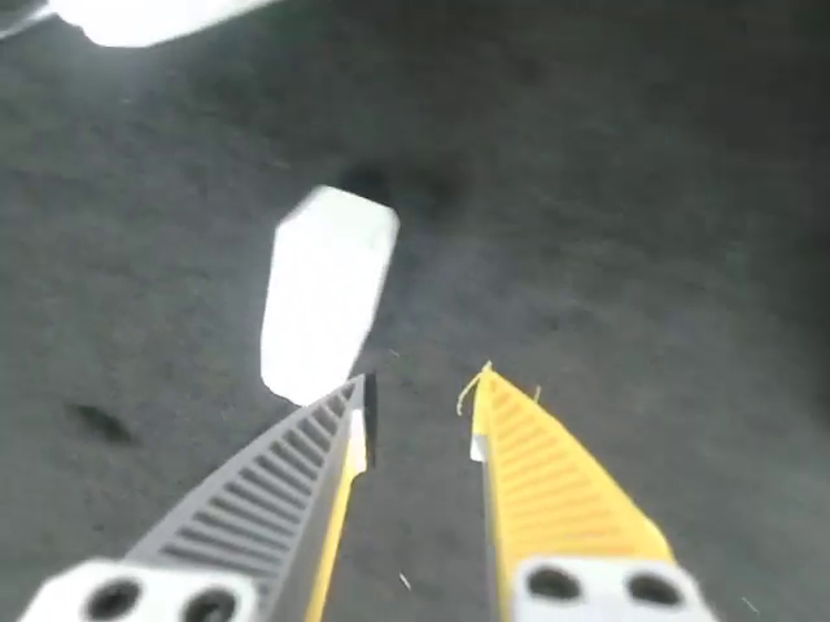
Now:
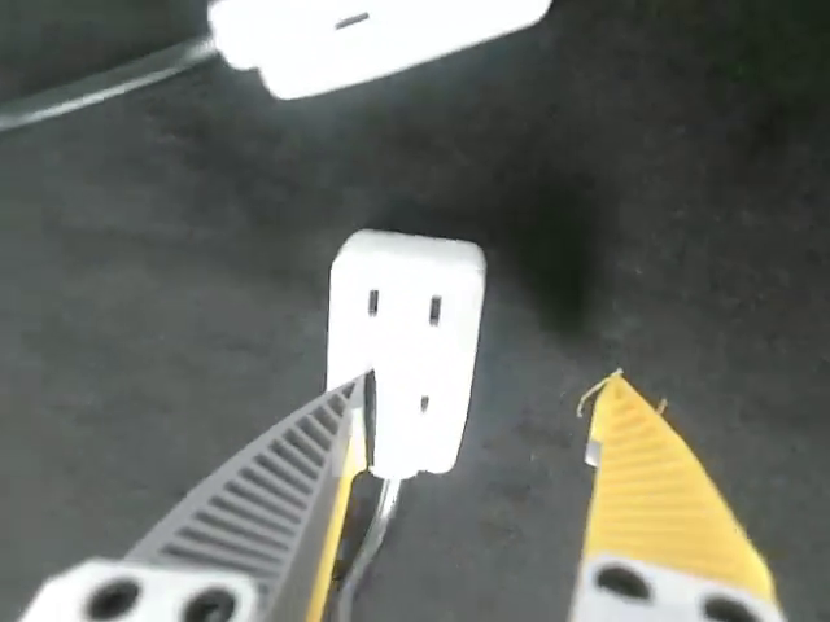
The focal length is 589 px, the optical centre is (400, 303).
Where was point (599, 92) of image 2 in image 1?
[389, 48]
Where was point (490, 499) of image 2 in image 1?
hidden
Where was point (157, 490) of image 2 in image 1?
[69, 394]
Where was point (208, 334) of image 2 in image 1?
[101, 253]
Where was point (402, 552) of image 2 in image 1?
hidden
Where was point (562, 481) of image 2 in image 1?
[397, 378]
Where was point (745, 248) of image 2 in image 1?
[513, 176]
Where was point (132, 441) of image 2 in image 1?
[46, 349]
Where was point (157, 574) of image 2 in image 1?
on the gripper
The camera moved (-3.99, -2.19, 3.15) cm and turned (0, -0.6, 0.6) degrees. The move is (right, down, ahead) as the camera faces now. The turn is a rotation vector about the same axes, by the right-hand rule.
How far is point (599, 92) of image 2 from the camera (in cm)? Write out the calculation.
In image 1: (389, 48)
Lens distortion: small
Without the rotation = (389, 48) rotated by (0, 0.6, -0.6) degrees = (392, 48)
Shift in x = 392 - 599 = -207 px
Pixels from centre = 392 - 400 = -8 px
Depth = (focal length · move right - pixels from centre · move ahead) / shift = (589 · (-3.99) - (-8) · 3.15) / (-207) = (-2350.11 - (-25.2)) / (-207) = -2324.91 / (-207) = 11.2 cm
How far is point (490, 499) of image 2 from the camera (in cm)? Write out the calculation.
In image 1: hidden, so can't triangulate
Depth ≈ 15.6 cm
